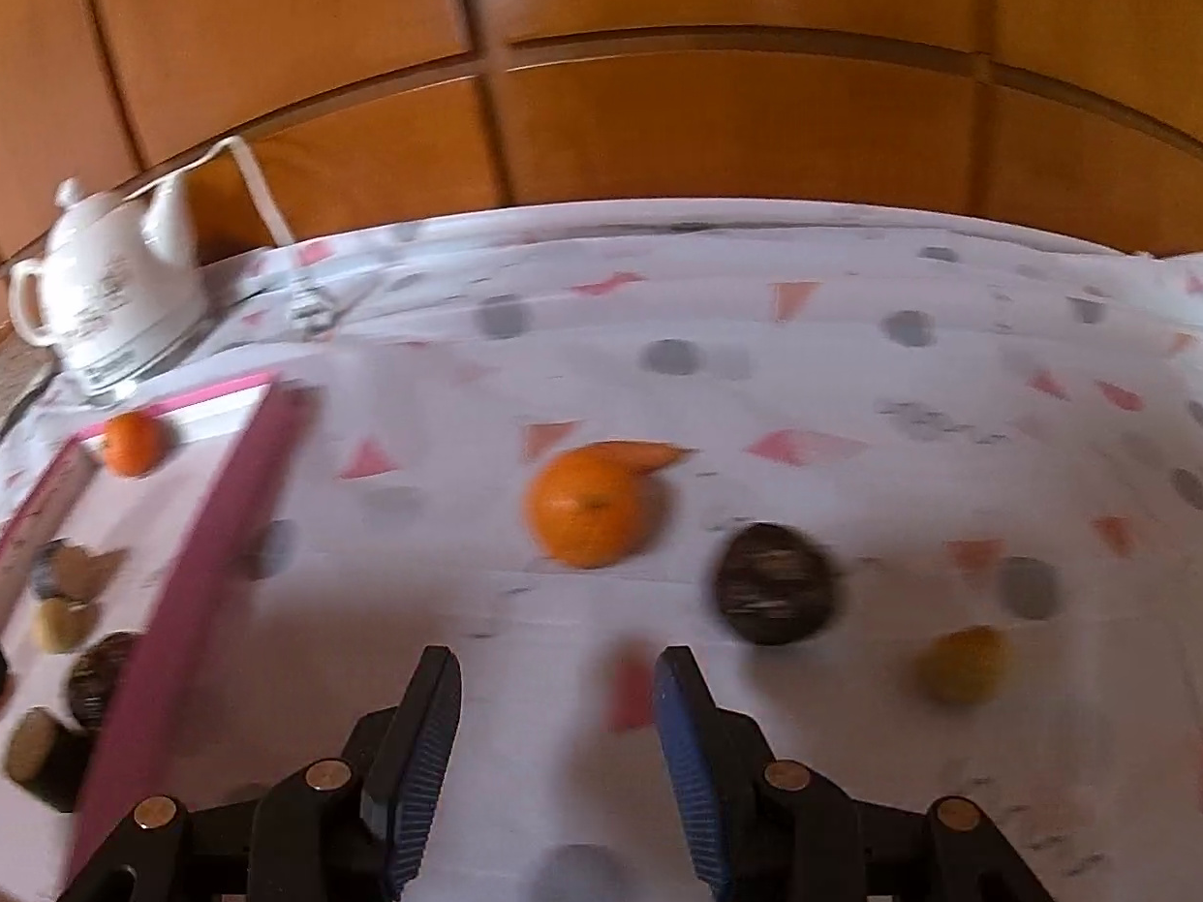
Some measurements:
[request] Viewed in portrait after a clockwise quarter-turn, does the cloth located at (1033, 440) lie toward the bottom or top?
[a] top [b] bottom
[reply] b
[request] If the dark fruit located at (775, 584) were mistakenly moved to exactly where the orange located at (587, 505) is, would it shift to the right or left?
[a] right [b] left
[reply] b
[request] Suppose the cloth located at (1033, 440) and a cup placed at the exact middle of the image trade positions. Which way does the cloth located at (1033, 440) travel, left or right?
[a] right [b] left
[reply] b
